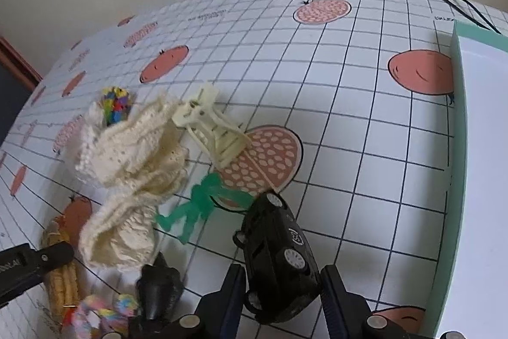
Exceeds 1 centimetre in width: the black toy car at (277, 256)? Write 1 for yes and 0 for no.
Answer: 1
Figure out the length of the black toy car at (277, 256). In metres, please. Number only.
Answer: 0.062
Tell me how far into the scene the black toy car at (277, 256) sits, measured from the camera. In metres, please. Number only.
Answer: 0.108
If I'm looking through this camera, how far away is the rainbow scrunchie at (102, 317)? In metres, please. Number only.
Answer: 0.136
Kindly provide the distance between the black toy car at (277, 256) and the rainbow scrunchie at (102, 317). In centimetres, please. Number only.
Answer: 13.2
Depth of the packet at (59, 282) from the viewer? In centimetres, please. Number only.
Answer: 15.3
